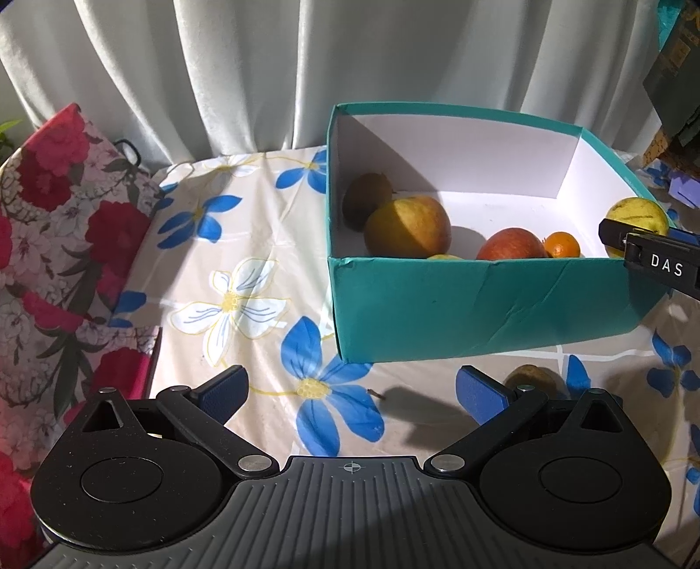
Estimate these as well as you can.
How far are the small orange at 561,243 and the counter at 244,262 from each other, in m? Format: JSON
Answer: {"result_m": 0.29}
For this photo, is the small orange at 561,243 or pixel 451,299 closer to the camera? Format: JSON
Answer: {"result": "pixel 451,299"}
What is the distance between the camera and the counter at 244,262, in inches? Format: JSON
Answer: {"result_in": 12}
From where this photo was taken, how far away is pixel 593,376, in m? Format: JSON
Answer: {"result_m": 0.21}
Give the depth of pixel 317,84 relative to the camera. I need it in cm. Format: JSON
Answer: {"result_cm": 35}
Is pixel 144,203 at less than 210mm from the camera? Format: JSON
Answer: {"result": false}
